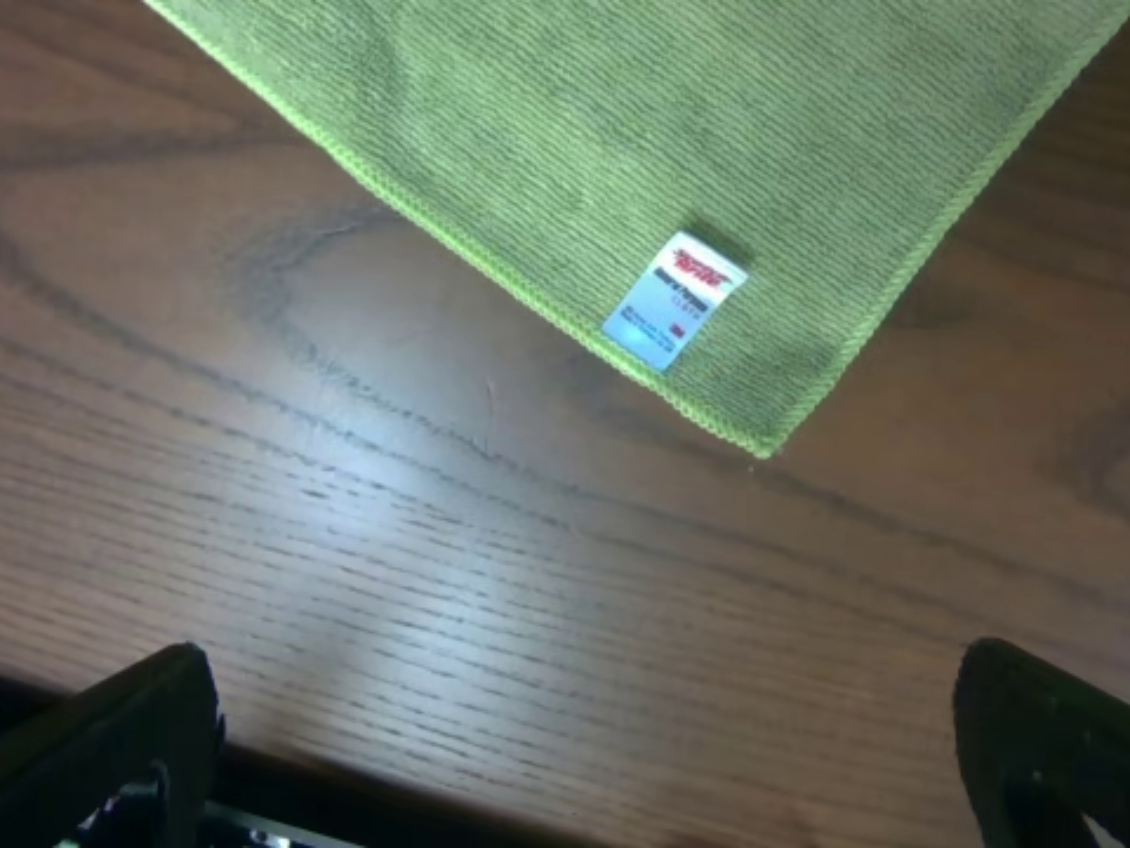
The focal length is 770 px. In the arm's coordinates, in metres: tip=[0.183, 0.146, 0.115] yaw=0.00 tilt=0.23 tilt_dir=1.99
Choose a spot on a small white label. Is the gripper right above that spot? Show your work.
Small white label: at (688, 281)
Spot straight below the gripper: (620, 445)
Gap right in the image: about 0.018 m
Gap up in the image: about 0.047 m
Image right, in the arm's axes = (cos(yaw), sin(yaw)) = (cos(0.00), sin(0.00)) = (1.000, 0.000)
Image up, in the arm's axes = (-sin(yaw), cos(yaw)) = (0.000, 1.000)
Move = gap right * image right + gap up * image up = 0.018 * (1.000, 0.000) + 0.047 * (0.000, 1.000) = (0.018, 0.047) m
Goal = tip + move = (0.183, 0.146) + (0.018, 0.047) = (0.201, 0.193) m
Distance to move = sqrt(0.018^2 + 0.047^2) = 0.050 m
Lined up (within 0.02 m)? 0.050 >= 0.02, so no
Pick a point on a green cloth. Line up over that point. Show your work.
Green cloth: at (568, 128)
Spot straight below the gripper: (620, 445)
Gap right in the image: about -0.015 m
Gap up in the image: about 0.086 m
Image right, in the arm's axes = (cos(yaw), sin(yaw)) = (cos(0.00), sin(0.00)) = (1.000, 0.000)
Image up, in the arm's axes = (-sin(yaw), cos(yaw)) = (0.000, 1.000)
Move = gap right * image right + gap up * image up = -0.015 * (1.000, 0.000) + 0.086 * (0.000, 1.000) = (-0.015, 0.086) m
Goal = tip + move = (0.183, 0.146) + (-0.015, 0.086) = (0.168, 0.232) m
Distance to move = sqrt((-0.015)^2 + 0.086^2) = 0.087 m
Lined up before the move (within 0.02 m)? 0.087 >= 0.02, so no
